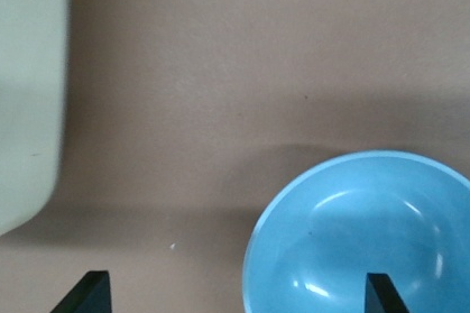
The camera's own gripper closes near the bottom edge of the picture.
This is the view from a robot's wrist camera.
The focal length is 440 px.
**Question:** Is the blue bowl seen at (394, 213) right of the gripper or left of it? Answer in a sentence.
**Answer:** Horizontally, the blue bowl is offset from the gripper to the right.

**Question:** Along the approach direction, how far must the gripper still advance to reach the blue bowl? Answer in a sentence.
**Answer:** The along-axis distance from the fingertips to the blue bowl works out to 9.3 cm.

